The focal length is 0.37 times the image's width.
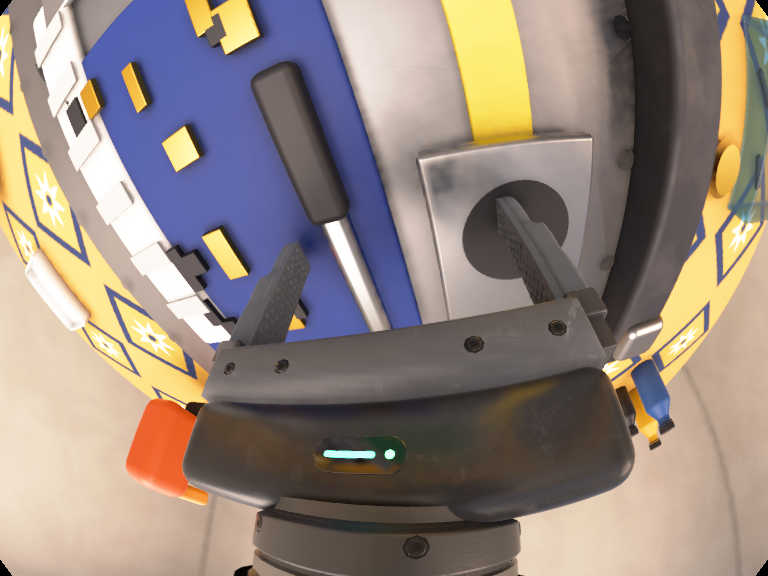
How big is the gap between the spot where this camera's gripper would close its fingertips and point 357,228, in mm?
25

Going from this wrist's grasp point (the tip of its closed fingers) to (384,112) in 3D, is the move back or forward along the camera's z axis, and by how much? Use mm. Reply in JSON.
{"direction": "back", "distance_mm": 27}

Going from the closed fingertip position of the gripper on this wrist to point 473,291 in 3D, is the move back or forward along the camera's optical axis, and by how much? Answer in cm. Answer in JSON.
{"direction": "forward", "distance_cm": 2.8}

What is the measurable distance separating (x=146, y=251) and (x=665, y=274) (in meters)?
0.39

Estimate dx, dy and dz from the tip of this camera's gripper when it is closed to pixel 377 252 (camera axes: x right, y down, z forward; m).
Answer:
(-0.011, 0.008, 0.022)

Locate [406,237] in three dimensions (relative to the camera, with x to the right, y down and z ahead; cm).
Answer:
(1.4, -3.2, 17.5)

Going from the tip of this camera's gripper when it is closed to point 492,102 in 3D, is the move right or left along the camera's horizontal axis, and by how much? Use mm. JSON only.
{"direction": "right", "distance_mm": 48}

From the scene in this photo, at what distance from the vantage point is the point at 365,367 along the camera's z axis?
0.214ft

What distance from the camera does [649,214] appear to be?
0.12 m

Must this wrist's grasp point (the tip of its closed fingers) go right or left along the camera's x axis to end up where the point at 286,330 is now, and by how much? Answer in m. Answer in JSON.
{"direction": "left", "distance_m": 0.053}

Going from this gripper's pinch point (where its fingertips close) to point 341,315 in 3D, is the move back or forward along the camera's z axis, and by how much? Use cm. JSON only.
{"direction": "forward", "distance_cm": 6.2}

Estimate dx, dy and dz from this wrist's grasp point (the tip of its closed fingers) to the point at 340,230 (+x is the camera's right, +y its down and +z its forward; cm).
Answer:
(-3.1, -0.2, 0.3)

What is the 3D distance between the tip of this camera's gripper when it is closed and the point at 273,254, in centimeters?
8.3

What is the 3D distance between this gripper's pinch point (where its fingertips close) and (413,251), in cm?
3.4

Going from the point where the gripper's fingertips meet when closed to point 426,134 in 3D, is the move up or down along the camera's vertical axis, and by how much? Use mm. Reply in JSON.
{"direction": "up", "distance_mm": 50}

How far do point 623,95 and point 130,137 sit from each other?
30.6 centimetres

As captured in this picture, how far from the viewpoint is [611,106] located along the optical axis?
0.339ft

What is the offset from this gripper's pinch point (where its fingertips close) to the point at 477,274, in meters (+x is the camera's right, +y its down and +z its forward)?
(0.052, 0.021, 0.019)

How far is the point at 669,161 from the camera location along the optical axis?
0.09 m

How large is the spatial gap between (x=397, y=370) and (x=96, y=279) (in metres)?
0.41
